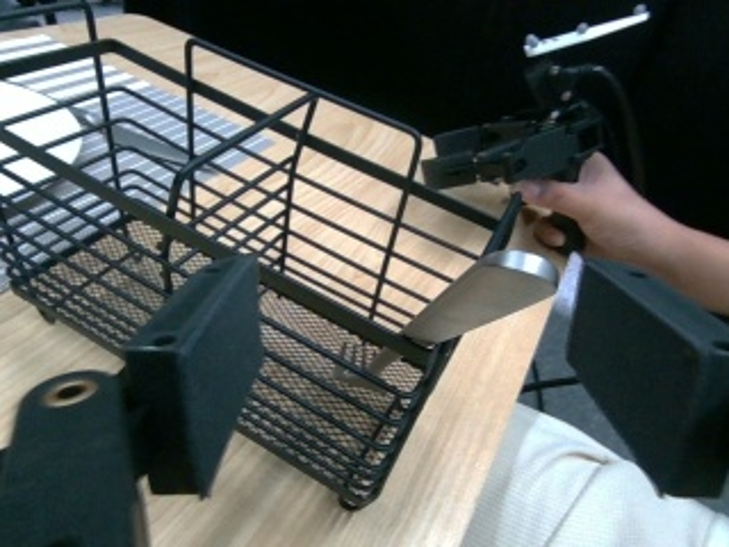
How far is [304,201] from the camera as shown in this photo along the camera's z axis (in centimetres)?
39.6

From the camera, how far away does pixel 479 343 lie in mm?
317

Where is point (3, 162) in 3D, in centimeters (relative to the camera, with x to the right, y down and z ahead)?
(-15.5, -4.8, 21.2)

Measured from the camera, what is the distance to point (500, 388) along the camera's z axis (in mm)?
293

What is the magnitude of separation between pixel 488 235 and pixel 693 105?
87.9cm

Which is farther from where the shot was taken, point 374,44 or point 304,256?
point 374,44

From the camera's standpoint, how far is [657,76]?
100.7 cm

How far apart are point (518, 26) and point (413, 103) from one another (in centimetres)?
31.3

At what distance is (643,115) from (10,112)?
3.695 feet

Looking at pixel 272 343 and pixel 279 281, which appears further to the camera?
pixel 272 343

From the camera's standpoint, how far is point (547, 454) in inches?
12.20

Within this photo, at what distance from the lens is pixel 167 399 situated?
68 mm

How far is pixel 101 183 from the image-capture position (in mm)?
158

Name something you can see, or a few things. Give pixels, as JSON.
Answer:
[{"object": "black wire basket", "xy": [231, 217]}, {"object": "metal fork", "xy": [481, 295]}]

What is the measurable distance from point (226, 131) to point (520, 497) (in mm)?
380

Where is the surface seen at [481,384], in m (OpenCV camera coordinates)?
(0.070, 0.066, 0.293)

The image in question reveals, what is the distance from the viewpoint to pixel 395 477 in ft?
0.787

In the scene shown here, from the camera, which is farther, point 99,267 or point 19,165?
point 19,165
